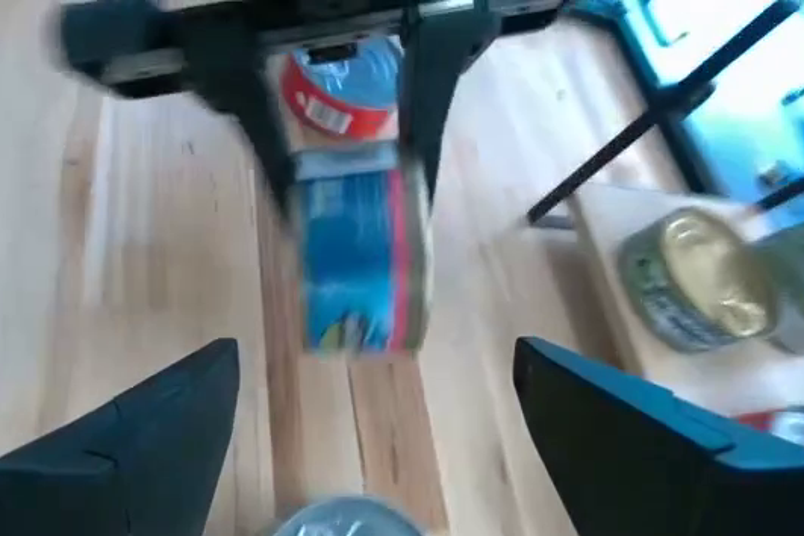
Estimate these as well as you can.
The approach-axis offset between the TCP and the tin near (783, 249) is 0.20 m.
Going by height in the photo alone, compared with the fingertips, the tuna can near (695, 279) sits higher.
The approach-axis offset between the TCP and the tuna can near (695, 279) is 0.16 m.
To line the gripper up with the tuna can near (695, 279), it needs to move 0.19 m right.
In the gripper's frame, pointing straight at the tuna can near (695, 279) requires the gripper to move down.
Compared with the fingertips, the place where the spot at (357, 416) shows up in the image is lower.
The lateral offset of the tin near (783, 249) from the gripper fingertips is 0.27 m right.
